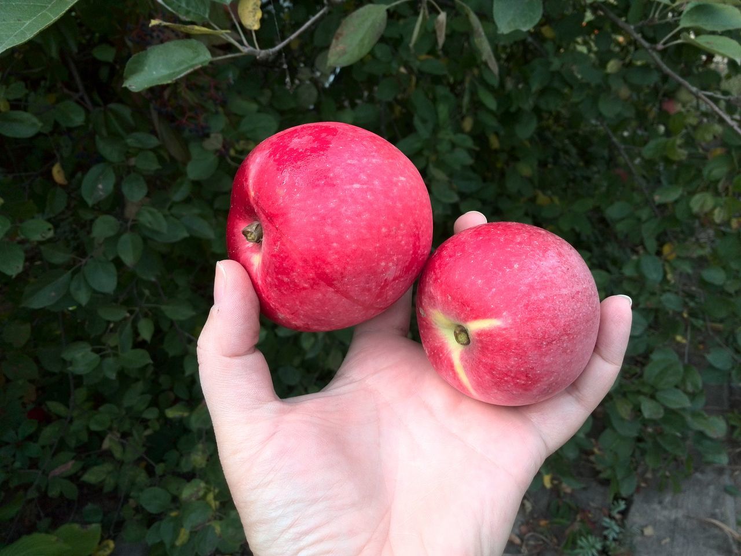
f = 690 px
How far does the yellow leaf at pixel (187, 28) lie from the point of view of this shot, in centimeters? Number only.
39.2
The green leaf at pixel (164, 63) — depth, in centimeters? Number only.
40.2
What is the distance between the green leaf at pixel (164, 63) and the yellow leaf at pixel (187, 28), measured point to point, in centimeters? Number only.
2.5
